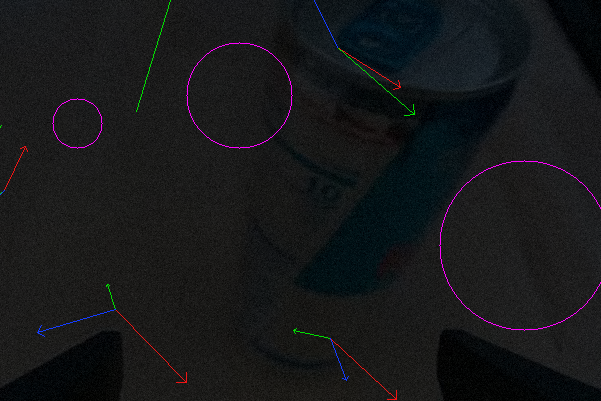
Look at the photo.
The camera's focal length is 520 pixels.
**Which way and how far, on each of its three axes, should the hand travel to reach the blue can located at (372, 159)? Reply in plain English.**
To touch the blue can located at (372, 159), the robot must shift its gripper 2 cm to the right, 4 cm up and 2 cm forward.

